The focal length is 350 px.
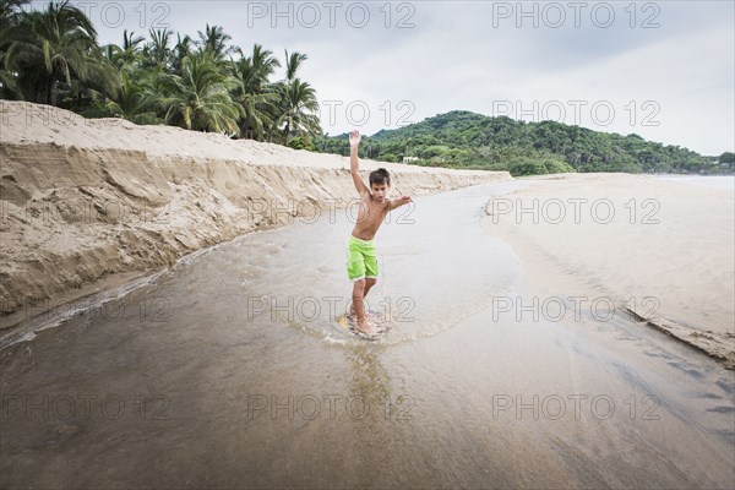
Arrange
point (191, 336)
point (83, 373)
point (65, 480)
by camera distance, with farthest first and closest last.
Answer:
point (191, 336) > point (83, 373) > point (65, 480)

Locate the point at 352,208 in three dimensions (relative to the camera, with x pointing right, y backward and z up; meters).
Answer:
(-0.51, -11.65, 1.21)

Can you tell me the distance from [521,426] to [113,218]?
15.9 ft

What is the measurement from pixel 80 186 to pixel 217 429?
157 inches

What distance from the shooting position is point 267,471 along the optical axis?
1.59 meters

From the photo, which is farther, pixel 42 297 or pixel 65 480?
pixel 42 297

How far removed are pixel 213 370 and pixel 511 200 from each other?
12.7 meters

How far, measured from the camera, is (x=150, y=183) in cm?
534

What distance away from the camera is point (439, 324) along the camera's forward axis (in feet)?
10.7

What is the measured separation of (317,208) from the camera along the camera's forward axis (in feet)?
33.4

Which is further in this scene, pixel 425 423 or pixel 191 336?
pixel 191 336

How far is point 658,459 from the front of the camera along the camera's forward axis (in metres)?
1.73

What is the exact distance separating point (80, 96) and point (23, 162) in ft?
69.9

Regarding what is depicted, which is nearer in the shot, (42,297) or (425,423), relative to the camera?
(425,423)

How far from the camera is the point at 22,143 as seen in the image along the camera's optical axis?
3.78 metres

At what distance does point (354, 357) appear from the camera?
2676 millimetres

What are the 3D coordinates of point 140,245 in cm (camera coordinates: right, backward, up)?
(-287, -439, -1)

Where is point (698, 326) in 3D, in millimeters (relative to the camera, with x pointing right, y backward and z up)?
(2781, -2914, -684)

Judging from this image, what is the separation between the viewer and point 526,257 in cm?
549

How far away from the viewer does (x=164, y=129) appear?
7574 millimetres

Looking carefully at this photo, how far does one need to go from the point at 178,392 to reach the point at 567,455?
2.22m

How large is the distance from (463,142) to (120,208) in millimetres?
81241

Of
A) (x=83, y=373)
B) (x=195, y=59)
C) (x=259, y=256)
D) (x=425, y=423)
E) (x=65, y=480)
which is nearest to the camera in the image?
(x=65, y=480)
